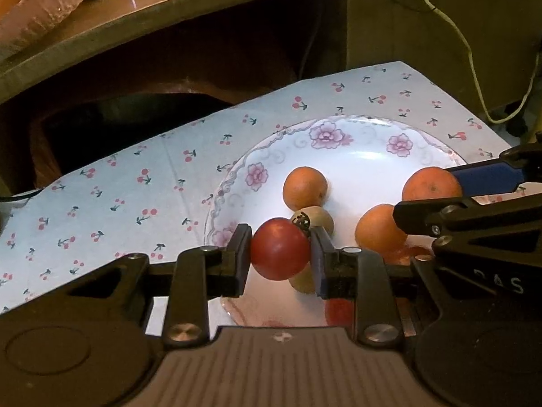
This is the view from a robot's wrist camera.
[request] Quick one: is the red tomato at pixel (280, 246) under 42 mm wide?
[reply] yep
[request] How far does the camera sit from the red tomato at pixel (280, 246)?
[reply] Its depth is about 136 mm.
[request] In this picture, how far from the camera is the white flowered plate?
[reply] Its depth is about 245 mm.
